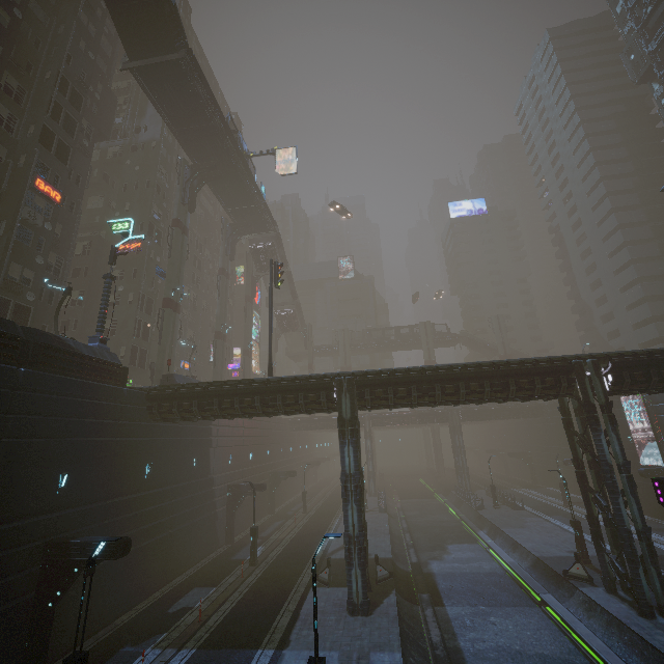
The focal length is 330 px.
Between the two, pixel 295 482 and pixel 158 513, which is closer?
pixel 158 513

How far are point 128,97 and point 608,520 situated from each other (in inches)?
2615

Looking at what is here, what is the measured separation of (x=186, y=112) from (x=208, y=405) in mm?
27846

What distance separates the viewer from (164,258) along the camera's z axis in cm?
4266

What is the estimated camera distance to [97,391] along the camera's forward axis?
57.2 ft

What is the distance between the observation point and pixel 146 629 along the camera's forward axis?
53.8ft

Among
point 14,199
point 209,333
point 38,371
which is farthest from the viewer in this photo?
point 209,333

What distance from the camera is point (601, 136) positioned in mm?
55688

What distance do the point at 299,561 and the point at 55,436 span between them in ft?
60.7

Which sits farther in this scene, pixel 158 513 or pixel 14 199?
pixel 14 199

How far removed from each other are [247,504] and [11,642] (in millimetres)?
23537

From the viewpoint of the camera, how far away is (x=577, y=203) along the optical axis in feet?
196

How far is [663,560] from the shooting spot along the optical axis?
70.2 ft

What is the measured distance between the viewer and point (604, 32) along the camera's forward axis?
204 feet

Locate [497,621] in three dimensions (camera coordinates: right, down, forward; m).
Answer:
(8.71, 15.27, 17.48)

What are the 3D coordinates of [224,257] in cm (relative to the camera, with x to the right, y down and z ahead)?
(-1469, -1015, 4541)

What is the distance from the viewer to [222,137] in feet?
111

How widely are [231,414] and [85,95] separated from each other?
109ft

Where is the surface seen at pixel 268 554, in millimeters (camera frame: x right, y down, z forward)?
(-5093, 17763, 26500)

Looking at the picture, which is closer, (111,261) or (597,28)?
(111,261)

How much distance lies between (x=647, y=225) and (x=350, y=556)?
2569 inches

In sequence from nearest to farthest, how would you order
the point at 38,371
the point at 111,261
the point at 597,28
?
the point at 38,371 < the point at 111,261 < the point at 597,28

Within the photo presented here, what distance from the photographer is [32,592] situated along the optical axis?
1355 cm
